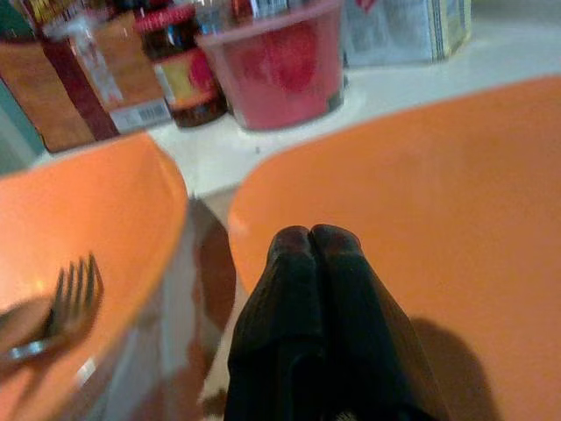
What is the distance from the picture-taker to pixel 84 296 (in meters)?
0.175

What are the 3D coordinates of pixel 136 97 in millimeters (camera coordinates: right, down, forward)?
(-166, -125, 396)

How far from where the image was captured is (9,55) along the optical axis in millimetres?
363

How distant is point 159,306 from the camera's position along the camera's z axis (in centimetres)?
16.2

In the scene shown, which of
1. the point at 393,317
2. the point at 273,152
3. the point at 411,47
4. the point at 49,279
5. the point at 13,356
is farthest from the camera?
the point at 411,47

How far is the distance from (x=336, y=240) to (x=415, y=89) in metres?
0.273

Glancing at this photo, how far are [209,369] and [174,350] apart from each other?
19mm

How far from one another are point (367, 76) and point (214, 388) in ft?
1.098

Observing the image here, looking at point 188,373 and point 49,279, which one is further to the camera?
point 49,279

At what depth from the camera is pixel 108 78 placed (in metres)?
0.381

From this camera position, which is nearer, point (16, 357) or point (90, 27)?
point (16, 357)

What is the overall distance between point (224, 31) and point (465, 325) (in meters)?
0.269

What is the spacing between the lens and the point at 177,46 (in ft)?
1.105

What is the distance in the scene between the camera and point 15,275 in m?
0.183

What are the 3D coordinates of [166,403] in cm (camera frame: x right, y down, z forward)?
(-4.2, 6.9, 12.5)

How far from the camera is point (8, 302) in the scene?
180 millimetres

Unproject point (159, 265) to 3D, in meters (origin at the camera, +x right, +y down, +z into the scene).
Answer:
(-0.040, 0.018, 0.114)

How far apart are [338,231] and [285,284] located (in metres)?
0.030

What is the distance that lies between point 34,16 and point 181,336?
37.8 cm

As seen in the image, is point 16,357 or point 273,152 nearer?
point 16,357

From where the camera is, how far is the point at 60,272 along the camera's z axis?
0.184 m

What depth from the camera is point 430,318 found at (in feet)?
0.394

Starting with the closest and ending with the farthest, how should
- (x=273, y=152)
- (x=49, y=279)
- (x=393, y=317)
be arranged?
(x=393, y=317) → (x=49, y=279) → (x=273, y=152)
